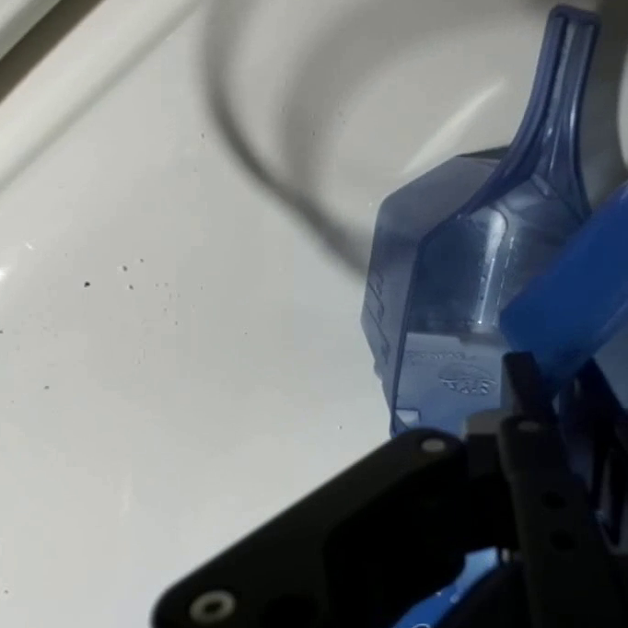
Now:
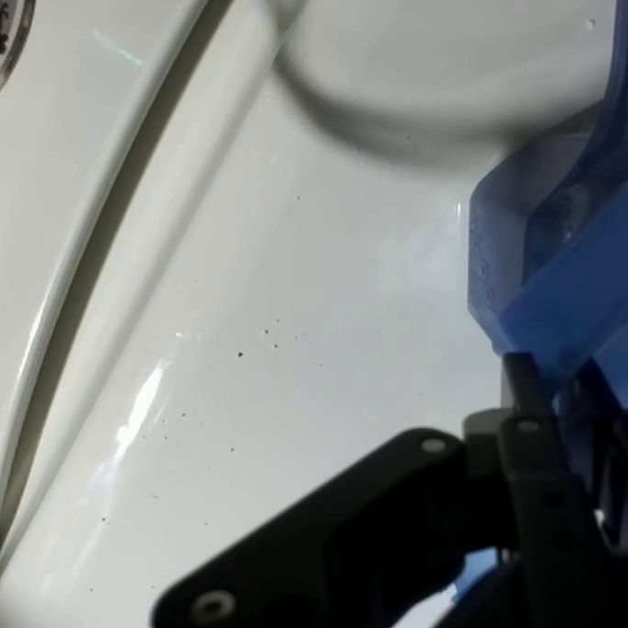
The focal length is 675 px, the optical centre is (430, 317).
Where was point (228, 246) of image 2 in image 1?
[110, 165]
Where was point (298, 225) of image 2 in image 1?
[196, 168]
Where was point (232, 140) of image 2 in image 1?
[149, 54]
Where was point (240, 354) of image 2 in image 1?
[88, 285]
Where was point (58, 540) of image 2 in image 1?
out of view
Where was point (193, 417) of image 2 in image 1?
[13, 339]
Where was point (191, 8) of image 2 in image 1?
out of view
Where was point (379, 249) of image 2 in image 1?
[277, 221]
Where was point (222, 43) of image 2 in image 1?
out of view
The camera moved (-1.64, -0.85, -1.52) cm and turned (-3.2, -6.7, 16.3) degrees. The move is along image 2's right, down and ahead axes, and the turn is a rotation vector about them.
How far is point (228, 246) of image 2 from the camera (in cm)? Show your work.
Match in image 1: (110, 165)
Lens distortion: small
Without the rotation = (110, 165) rotated by (3.2, 6.7, -16.3) degrees = (165, 216)
Shift in x = 165 - 228 = -63 px
Pixels from centre = 165 - 430 = -265 px
Depth = (focal length * move right - pixels from centre * move ahead) / shift = (675 * (-1.64) - (-265) * (-1.52)) / (-63) = (-1107 - 402.8) / (-63) = -1509.8 / (-63) = 24.0 cm
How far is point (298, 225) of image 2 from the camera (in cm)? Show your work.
Match in image 1: (196, 168)
Lens distortion: small
Without the rotation = (196, 168) rotated by (3.2, 6.7, -16.3) degrees = (242, 194)
Shift in x = 242 - 298 = -56 px
Pixels from centre = 242 - 430 = -188 px
Depth = (focal length * move right - pixels from centre * move ahead) / shift = (675 * (-1.64) - (-188) * (-1.52)) / (-56) = (-1107 - 285.76) / (-56) = -1392.76 / (-56) = 24.9 cm
